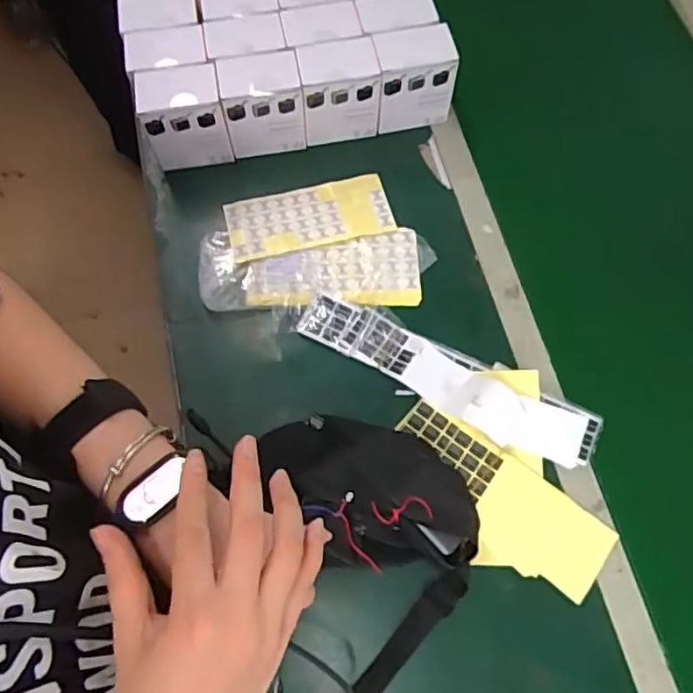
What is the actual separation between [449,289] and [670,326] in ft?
2.688

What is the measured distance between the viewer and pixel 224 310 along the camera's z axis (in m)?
0.728

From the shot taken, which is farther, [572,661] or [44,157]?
[44,157]

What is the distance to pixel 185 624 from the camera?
0.263 meters

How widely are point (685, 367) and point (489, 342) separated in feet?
2.695

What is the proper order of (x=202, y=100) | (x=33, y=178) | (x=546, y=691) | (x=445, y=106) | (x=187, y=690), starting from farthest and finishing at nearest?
1. (x=33, y=178)
2. (x=445, y=106)
3. (x=202, y=100)
4. (x=546, y=691)
5. (x=187, y=690)

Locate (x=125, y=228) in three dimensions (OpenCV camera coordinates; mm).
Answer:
(-679, -363, 1815)

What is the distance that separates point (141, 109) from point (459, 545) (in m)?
0.609

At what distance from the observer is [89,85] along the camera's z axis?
56.09 inches

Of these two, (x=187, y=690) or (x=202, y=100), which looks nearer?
(x=187, y=690)

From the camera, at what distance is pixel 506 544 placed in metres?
0.642

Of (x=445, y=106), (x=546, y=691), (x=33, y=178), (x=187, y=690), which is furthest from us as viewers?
(x=33, y=178)

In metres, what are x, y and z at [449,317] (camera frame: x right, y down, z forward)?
(0.126, -0.036, 0.727)

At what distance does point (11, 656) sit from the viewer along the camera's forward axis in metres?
0.241

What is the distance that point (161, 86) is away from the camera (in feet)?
2.358

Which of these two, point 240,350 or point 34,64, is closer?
point 240,350

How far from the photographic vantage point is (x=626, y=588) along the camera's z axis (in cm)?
63.3

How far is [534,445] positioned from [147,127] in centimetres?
59.9

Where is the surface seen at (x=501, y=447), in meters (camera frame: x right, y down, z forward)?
(0.173, 0.113, 0.668)

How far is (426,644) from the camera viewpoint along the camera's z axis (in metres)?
0.610

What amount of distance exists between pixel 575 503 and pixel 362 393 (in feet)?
0.865

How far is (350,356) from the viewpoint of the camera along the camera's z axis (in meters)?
0.711

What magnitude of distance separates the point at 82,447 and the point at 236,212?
50.3 cm
